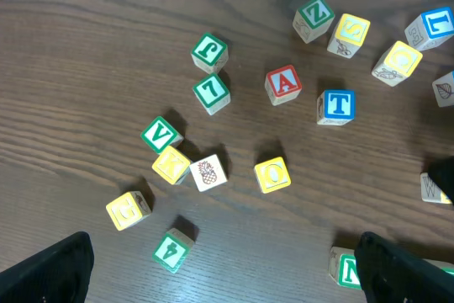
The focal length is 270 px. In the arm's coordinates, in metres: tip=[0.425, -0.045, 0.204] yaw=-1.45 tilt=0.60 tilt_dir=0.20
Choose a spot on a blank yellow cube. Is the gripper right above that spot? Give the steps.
Blank yellow cube: at (129, 209)
Going straight down, the gripper lands at: (229, 209)
Gap right in the picture ~ -0.104 m
Gap up in the picture ~ 0.000 m
Picture right, in the arm's axes = (cos(yaw), sin(yaw)) = (cos(-1.45), sin(-1.45)) = (0.121, -0.993)
Picture up, in the arm's axes = (-sin(yaw), cos(yaw)) = (0.993, 0.121)
Move = gap right * picture right + gap up * picture up = -0.104 * (0.121, -0.993) + 0.000 * (0.993, 0.121) = (-0.013, 0.103) m
Goal = tip + move = (0.425, -0.045) + (-0.013, 0.103) = (0.412, 0.058) m
Distance to move = sqrt((-0.013)**2 + 0.103**2) = 0.104 m
Lined up (within 0.02 m)? 0.104 >= 0.02, so no
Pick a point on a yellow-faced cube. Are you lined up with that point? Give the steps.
Yellow-faced cube: at (271, 171)
Going straight down, the gripper lands at: (229, 209)
Gap right in the picture ~ 0.041 m
Gap up in the picture ~ 0.040 m
Picture right, in the arm's axes = (cos(yaw), sin(yaw)) = (cos(-1.45), sin(-1.45)) = (0.121, -0.993)
Picture up, in the arm's axes = (-sin(yaw), cos(yaw)) = (0.993, 0.121)
Move = gap right * picture right + gap up * picture up = 0.041 * (0.121, -0.993) + 0.040 * (0.993, 0.121) = (0.045, -0.036) m
Goal = tip + move = (0.425, -0.045) + (0.045, -0.036) = (0.470, -0.081) m
Distance to move = sqrt(0.045**2 + (-0.036)**2) = 0.058 m
Lined up (within 0.02 m)? 0.058 >= 0.02, so no
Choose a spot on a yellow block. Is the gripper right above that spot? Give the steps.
Yellow block: at (403, 58)
Going straight down, the gripper lands at: (229, 209)
Gap right in the picture ~ 0.177 m
Gap up in the picture ~ 0.157 m
Picture right, in the arm's axes = (cos(yaw), sin(yaw)) = (cos(-1.45), sin(-1.45)) = (0.121, -0.993)
Picture up, in the arm's axes = (-sin(yaw), cos(yaw)) = (0.993, 0.121)
Move = gap right * picture right + gap up * picture up = 0.177 * (0.121, -0.993) + 0.157 * (0.993, 0.121) = (0.177, -0.157) m
Goal = tip + move = (0.425, -0.045) + (0.177, -0.157) = (0.602, -0.202) m
Distance to move = sqrt(0.177**2 + (-0.157)**2) = 0.237 m
Lined up (within 0.02 m)? 0.237 >= 0.02, so no
